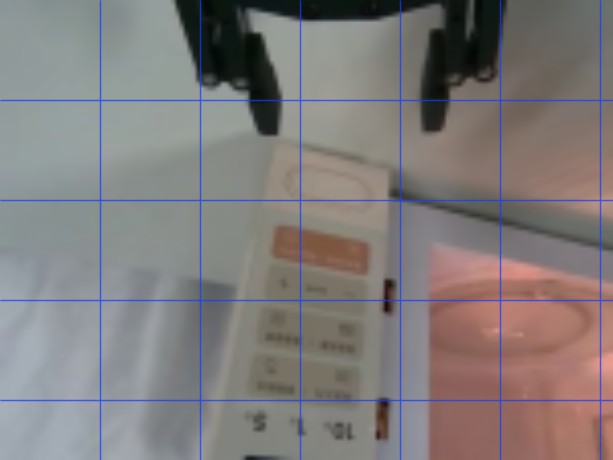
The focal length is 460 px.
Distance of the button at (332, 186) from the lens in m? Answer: 0.301m.
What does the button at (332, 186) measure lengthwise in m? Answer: 0.058m.
